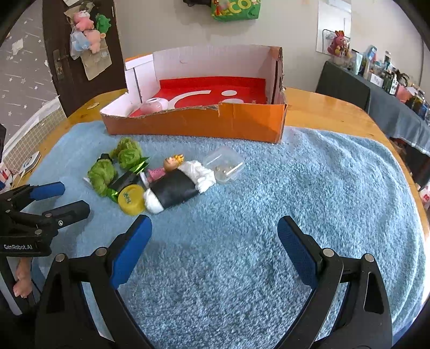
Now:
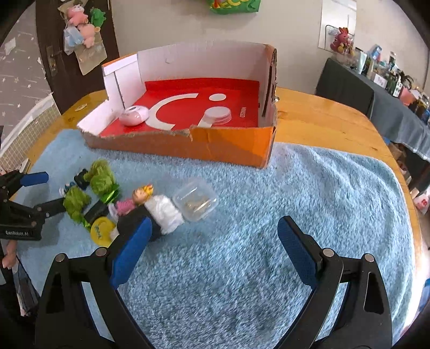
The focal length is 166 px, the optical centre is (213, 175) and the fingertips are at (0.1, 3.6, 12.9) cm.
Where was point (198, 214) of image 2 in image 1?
[227, 175]
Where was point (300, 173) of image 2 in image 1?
[308, 147]
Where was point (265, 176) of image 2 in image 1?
[279, 149]
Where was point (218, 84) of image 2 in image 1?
[229, 82]
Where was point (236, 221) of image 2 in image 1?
[261, 181]
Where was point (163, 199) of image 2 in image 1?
[195, 163]
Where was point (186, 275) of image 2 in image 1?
[221, 229]
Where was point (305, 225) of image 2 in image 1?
[319, 184]
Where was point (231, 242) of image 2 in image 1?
[259, 197]
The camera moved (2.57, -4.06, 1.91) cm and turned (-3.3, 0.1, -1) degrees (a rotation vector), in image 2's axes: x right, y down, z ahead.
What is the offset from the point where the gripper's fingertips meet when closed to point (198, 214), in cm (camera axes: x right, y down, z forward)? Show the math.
In image 1: (227, 175)
Lens distortion: small
Without the rotation = (227, 175) rotated by (3.3, -0.1, 1) degrees = (227, 166)
Shift in y = 166 - 214 = -48 px
Pixels from centre = 166 - 175 = -9 px
Depth = (focal length * move down - pixels from centre * move ahead) / shift = (166 * (-4.06) - (-9) * 1.91) / (-48) = (-673.96 - (-17.19)) / (-48) = -656.77 / (-48) = 13.7 cm
Right of the camera = (x - centre x) * depth / focal length = (198 - 213) * 13.7 / 166 = -1.2 cm
Down from the camera = (y - centre y) * depth / focal length = (214 - 175) * 13.7 / 166 = 3.2 cm
Offset = (right, down, depth) - fingertips = (-1.2, 3.2, 13.7) - (0.1, 3.6, 12.9) = (-1.3, -0.4, 0.8) cm
Would closing now pinch that exact spot? maybe
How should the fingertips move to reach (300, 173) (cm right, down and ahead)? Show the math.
In image 1: (308, 147)
Lens distortion: too large to triangulate
Depth by eye ~ 15.4 cm
Right of the camera ~ 8.9 cm
Down from the camera ~ -0.3 cm
Offset = (right, down, depth) - fingertips = (8.9, -0.3, 15.4) - (0.1, 3.6, 12.9) = (8.8, -3.9, 2.5) cm
Would closing now pinch that exact spot? no
